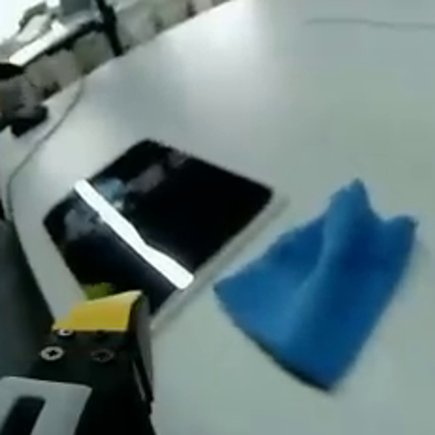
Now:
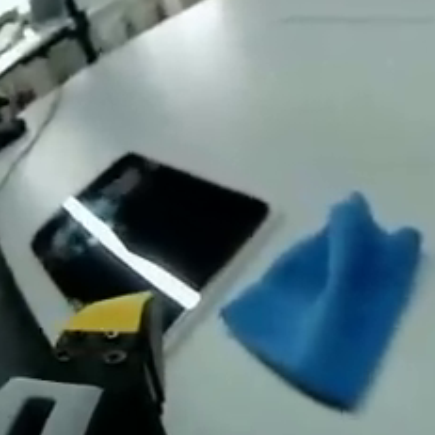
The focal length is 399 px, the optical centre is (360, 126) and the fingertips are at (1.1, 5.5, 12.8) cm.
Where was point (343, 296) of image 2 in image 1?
[334, 278]
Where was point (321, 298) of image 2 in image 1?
[312, 279]
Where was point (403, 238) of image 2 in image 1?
[398, 225]
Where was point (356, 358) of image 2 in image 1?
[343, 339]
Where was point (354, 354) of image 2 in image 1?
[341, 336]
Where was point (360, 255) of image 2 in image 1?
[354, 240]
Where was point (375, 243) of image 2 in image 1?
[370, 229]
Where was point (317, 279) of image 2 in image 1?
[310, 260]
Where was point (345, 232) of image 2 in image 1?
[341, 217]
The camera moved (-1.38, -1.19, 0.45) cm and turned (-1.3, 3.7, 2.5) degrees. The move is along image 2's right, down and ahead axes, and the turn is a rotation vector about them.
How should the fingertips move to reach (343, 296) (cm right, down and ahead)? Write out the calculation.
Match in image 1: (334, 278)
Lens distortion: large, but it mostly cancels out here
Corrected for the turn = (334, 278) rotated by (1.3, -3.7, -2.5) degrees = (315, 270)
Parallax in x = 315 − 343 = -28 px
Pixels from centre = 315 − 360 = -45 px
Depth = (focal length × move right − pixels from centre × move ahead) ÷ parallax = (399 × (-1.38) − (-45) × 0.45) ÷ (-28) = (-550.62 − (-20.25)) ÷ (-28) = -530.37 ÷ (-28) = 18.9 cm
Right of the camera ≈ -0.9 cm
Down from the camera ≈ 8.7 cm
From the fingertips = (right, down, depth) − fingertips = (-0.9, 8.7, 18.9) − (1.1, 5.5, 12.8) = (-2.0, 3.2, 6.1) cm
Would the fingertips close on that exact spot? no
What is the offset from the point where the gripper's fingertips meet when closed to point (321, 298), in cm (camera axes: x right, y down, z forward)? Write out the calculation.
Match in image 1: (312, 279)
Lens distortion: large, but it mostly cancels out here
Corrected for the turn = (312, 279) rotated by (1.3, -3.7, -2.5) degrees = (293, 273)
Parallax in x = 293 − 321 = -28 px
Pixels from centre = 293 − 360 = -67 px
Depth = (focal length × move right − pixels from centre × move ahead) ÷ parallax = (399 × (-1.38) − (-67) × 0.45) ÷ (-28) = (-550.62 − (-30.15)) ÷ (-28) = -520.47 ÷ (-28) = 18.6 cm
Right of the camera ≈ -2.0 cm
Down from the camera ≈ 8.6 cm
From the fingertips = (right, down, depth) − fingertips = (-2.0, 8.6, 18.6) − (1.1, 5.5, 12.8) = (-3.1, 3.1, 5.8) cm
Would the fingertips close on that exact spot? no
